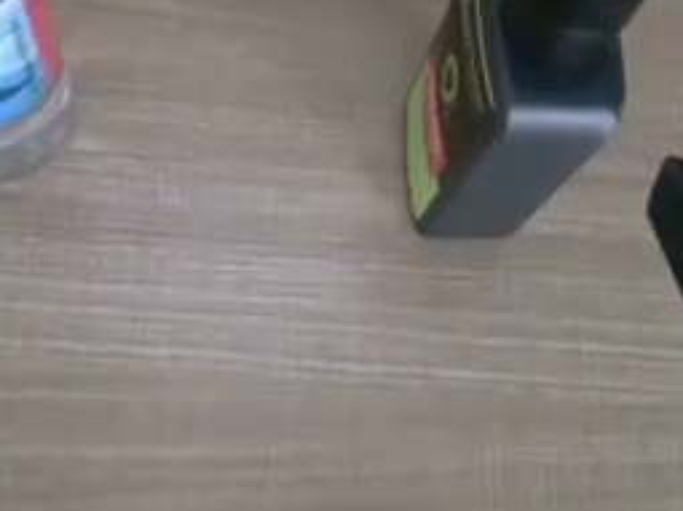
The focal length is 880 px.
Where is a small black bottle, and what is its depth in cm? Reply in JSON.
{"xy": [518, 97], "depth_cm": 22.5}
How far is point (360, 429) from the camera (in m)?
0.29
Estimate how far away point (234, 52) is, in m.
0.34
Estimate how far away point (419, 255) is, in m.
0.32
